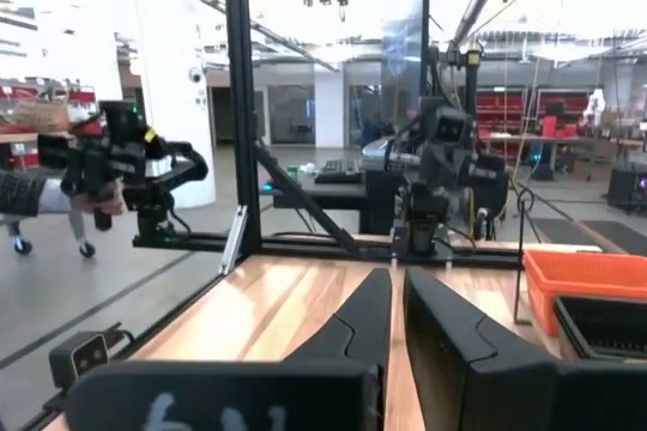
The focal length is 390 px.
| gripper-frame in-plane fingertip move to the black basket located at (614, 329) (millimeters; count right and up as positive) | (+259, -199) |
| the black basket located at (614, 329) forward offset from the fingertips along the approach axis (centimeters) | 24.4 |
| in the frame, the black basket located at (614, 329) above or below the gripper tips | below |
